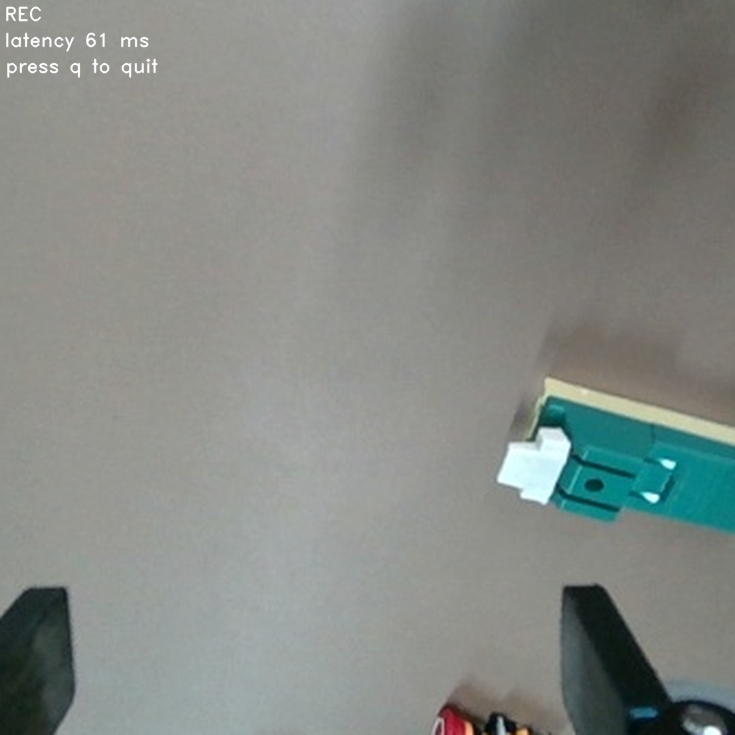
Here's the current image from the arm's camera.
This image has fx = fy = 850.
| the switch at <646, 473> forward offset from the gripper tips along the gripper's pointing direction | 232 mm. |
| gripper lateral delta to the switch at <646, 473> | Right 145 mm. |
